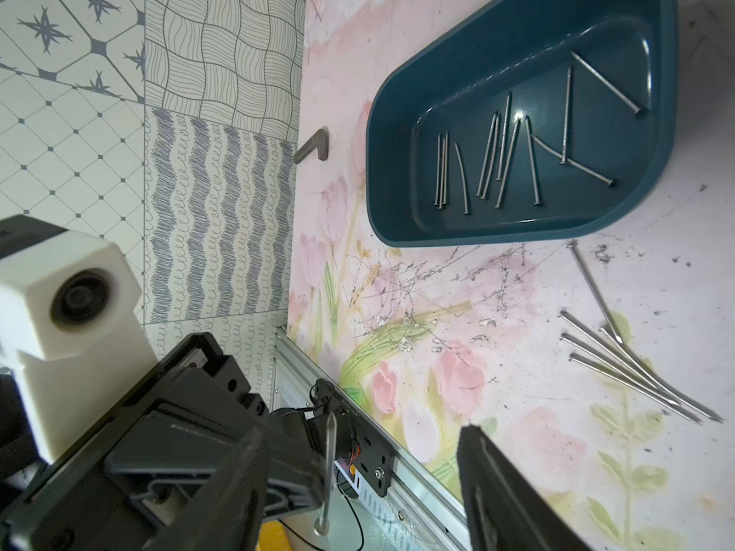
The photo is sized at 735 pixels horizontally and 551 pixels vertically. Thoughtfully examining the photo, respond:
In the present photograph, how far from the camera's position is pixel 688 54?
0.640 feet

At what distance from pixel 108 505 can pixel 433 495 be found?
1.146ft

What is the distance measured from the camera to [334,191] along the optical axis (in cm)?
51.5

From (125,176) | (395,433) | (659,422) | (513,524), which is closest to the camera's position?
(513,524)

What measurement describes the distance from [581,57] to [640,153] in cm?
8.3

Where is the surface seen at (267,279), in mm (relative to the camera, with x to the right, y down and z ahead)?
(-225, 8, 686)

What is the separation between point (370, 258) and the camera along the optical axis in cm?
44.9

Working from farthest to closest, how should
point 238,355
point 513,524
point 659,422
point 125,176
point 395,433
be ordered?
point 238,355 > point 125,176 > point 395,433 > point 659,422 > point 513,524

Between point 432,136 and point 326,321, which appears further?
point 326,321

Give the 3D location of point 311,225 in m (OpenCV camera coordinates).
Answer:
(-0.108, -0.090, 0.582)

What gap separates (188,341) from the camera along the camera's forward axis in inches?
6.86

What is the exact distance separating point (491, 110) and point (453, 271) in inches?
5.93

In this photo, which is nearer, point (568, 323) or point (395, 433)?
point (568, 323)

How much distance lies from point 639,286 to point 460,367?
0.169 metres

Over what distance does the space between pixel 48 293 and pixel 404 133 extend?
341 mm

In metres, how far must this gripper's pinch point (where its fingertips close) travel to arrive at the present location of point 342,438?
0.417

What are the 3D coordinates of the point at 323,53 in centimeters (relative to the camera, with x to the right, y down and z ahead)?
(-7.8, -36.0, 52.7)

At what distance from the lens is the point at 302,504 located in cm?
12.0

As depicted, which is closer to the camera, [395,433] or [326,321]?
[395,433]

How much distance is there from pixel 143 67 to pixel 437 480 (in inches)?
27.57

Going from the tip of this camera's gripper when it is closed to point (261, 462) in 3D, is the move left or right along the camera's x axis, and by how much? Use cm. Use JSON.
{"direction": "left", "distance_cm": 2.9}

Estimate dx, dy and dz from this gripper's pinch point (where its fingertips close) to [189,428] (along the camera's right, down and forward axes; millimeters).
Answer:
(-71, 9, 29)

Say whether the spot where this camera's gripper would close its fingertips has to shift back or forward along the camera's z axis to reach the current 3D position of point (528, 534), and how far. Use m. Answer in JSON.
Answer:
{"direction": "back", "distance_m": 0.035}

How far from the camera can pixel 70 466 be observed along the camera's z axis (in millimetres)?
116

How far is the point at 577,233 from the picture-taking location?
189mm

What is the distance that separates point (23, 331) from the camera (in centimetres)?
9.0

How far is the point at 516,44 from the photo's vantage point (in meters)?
0.255
